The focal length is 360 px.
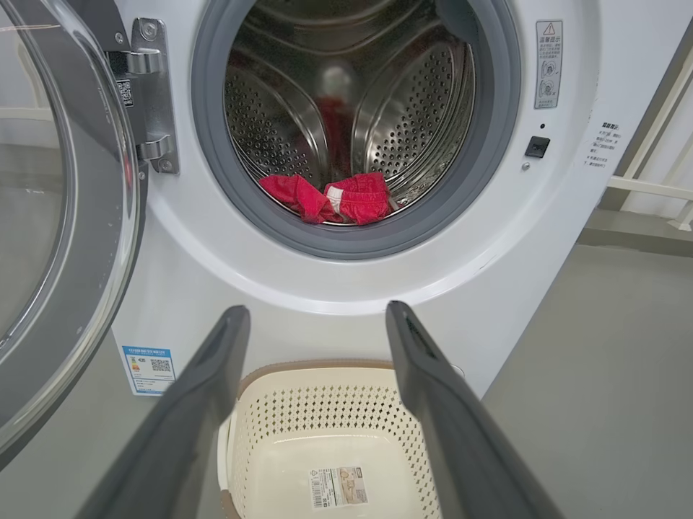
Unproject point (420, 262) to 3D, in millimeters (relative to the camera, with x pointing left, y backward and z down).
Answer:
(-91, -453, 4)

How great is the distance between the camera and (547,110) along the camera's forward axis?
358mm

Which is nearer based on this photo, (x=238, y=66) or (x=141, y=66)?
(x=141, y=66)

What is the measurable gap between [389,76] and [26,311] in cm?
59.3

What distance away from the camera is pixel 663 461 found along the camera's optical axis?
23.19 inches

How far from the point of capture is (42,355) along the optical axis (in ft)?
0.657

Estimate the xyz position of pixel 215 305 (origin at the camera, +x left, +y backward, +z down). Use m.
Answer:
(0.164, -0.432, 0.058)

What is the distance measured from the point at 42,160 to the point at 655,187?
164.4cm

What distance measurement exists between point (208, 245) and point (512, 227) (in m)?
0.356

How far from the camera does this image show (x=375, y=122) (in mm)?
654

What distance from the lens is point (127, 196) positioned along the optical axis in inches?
7.79

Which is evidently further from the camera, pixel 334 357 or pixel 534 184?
pixel 334 357

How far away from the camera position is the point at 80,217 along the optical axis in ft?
0.738

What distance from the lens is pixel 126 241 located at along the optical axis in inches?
8.19

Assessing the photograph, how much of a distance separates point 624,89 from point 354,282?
34.2 cm

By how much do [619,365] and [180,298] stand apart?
2.872 feet

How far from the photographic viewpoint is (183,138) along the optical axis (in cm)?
33.2

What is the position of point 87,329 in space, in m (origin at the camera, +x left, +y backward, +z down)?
(0.158, -0.205, 0.043)

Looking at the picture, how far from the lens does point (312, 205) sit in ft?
1.464

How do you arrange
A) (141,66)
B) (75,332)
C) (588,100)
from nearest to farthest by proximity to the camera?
(75,332) → (141,66) → (588,100)

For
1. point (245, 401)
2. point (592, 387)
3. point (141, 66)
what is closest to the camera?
point (141, 66)

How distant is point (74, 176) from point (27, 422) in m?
0.146

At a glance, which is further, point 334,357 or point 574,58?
point 334,357
